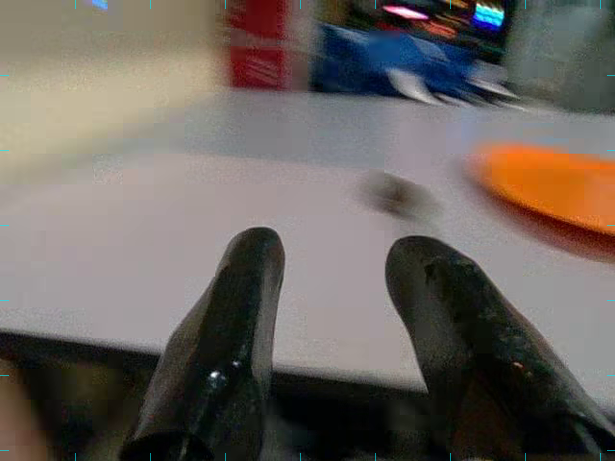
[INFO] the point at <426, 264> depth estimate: 8 cm
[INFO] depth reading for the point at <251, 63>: 85 cm
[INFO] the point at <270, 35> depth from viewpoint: 82 cm
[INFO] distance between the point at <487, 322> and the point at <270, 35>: 88 cm
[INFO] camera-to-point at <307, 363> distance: 16 cm
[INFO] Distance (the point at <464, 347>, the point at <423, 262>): 2 cm
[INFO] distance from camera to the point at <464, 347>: 6 cm
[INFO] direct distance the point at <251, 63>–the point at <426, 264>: 87 cm
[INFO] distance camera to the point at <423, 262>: 8 cm
